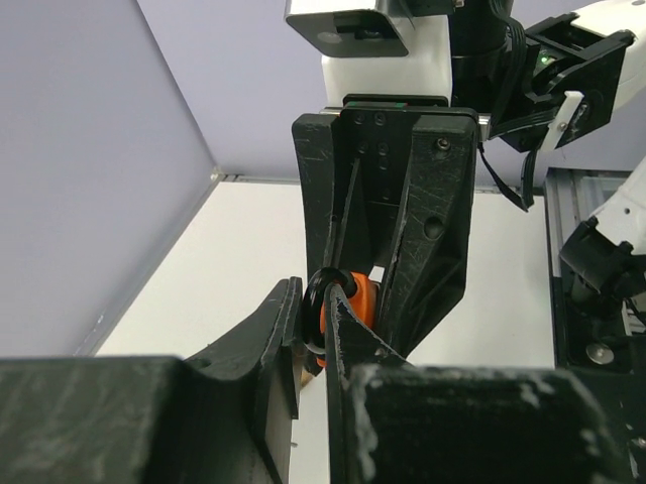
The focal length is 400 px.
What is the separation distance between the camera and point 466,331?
0.561 metres

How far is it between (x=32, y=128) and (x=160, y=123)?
0.863 feet

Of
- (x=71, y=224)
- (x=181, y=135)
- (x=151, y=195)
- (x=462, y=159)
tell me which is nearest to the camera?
(x=462, y=159)

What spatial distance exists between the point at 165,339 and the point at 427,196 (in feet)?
1.971

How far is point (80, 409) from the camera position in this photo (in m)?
0.032

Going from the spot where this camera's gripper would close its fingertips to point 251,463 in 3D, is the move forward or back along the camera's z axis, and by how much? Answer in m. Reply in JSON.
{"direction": "back", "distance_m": 0.090}

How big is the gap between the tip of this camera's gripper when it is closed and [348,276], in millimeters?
17

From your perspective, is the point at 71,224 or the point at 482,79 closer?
the point at 482,79

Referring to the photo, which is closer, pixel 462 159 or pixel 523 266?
pixel 462 159

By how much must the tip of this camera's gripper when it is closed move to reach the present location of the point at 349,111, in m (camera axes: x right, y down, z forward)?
(0.014, -0.074, 0.020)

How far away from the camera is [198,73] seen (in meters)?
0.799

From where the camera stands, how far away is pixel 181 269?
74.2 cm

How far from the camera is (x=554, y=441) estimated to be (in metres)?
0.031

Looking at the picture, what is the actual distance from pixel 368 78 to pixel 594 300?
1.646 ft

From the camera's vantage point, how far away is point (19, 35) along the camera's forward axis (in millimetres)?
547

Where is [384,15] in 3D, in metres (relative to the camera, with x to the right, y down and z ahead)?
(0.018, -0.074, 0.126)

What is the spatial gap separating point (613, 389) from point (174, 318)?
25.19 inches

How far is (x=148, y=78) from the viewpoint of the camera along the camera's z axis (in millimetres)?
765

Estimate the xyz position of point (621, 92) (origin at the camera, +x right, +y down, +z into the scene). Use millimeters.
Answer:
(180, -94, 240)

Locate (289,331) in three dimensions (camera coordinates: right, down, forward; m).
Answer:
(-0.009, 0.020, 0.094)

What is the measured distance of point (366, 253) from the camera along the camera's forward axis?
0.210 m

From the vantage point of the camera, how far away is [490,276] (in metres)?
0.613

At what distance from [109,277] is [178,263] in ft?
0.403

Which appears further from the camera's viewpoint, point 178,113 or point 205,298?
point 178,113

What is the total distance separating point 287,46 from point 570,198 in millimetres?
570

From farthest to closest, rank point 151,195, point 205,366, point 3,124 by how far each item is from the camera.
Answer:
point 151,195 > point 3,124 > point 205,366

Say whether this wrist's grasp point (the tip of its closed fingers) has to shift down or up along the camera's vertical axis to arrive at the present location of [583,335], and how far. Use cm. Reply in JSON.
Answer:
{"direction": "down", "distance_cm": 10.2}
